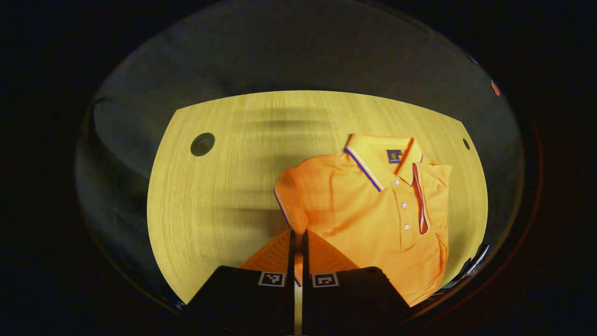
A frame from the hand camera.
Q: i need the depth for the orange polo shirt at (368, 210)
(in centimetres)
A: 22.0 centimetres
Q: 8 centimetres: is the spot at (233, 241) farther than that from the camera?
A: yes
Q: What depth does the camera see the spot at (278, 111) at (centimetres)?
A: 30.5 centimetres
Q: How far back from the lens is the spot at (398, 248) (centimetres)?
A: 19.0 centimetres
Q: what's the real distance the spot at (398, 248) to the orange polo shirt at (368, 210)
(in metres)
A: 0.114 metres
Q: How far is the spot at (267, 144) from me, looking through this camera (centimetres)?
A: 27.1 centimetres
